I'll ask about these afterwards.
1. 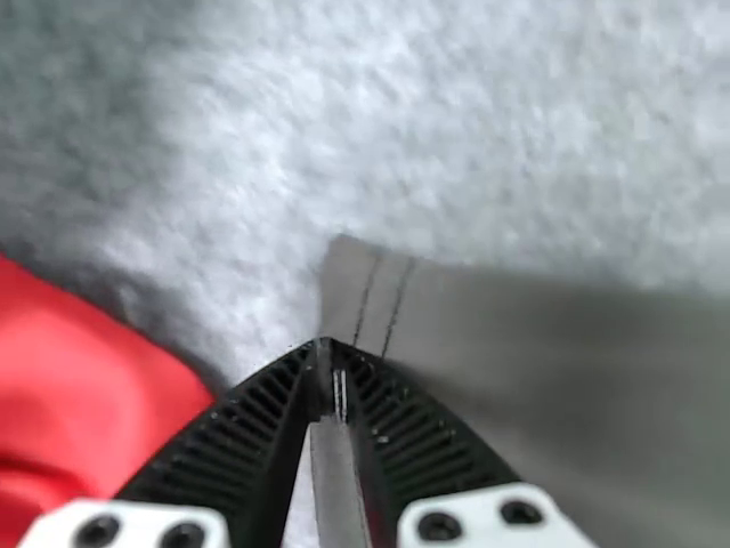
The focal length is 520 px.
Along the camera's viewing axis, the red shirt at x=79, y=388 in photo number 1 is eleven centimetres out.
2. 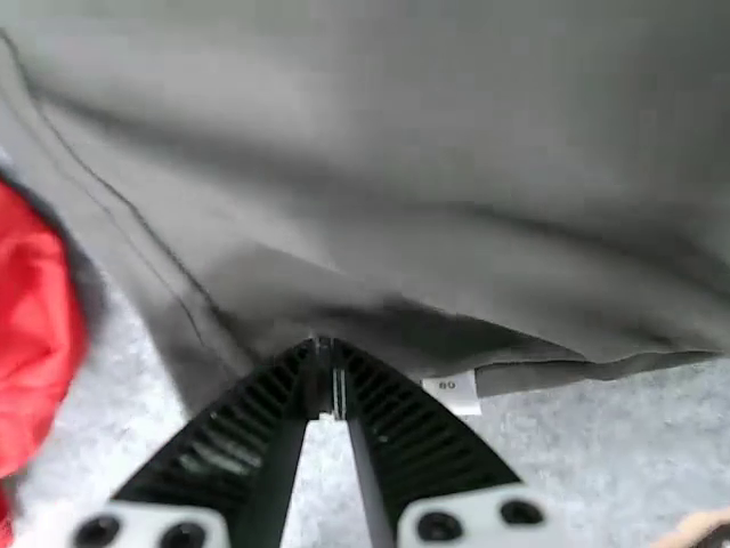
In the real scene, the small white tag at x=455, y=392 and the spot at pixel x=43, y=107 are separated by fourteen centimetres, point to point.
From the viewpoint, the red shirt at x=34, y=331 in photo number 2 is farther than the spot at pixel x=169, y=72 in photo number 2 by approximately three centimetres.
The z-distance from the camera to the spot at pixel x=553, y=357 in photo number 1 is twelve centimetres.
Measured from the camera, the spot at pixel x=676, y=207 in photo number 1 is twelve centimetres away.
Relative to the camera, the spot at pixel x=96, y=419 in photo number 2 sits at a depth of eighteen centimetres.
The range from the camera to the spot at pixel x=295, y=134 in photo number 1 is eleven centimetres.
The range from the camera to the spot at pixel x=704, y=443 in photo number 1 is thirteen centimetres.
